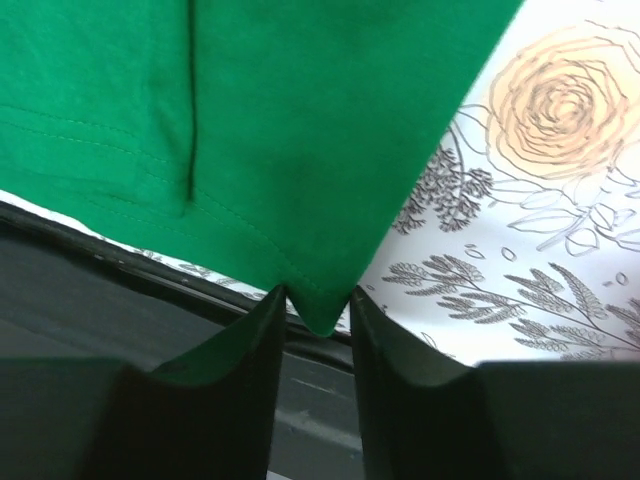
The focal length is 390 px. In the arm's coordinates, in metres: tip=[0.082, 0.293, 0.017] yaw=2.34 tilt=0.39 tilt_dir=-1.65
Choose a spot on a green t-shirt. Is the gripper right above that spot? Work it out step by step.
Green t-shirt: pixel (250, 140)
Spot straight below the gripper: (316, 294)
Offset right in the picture ≈ -0.020 m
Offset up in the picture ≈ 0.058 m
Picture right, in the arm's axes = (cos(yaw), sin(yaw)) = (cos(2.34), sin(2.34)) = (-0.696, 0.718)
Picture up, in the arm's axes = (-sin(yaw), cos(yaw)) = (-0.718, -0.696)
Move = offset right × picture right + offset up × picture up = -0.020 × (-0.696, 0.718) + 0.058 × (-0.718, -0.696) = (-0.028, -0.055) m
New position = tip + move = (0.082, 0.293) + (-0.028, -0.055) = (0.054, 0.238) m
Distance to move = √((-0.028)² + (-0.055)²) = 0.062 m
Lined up (within 0.02 m)? 0.062 ≥ 0.02, so no
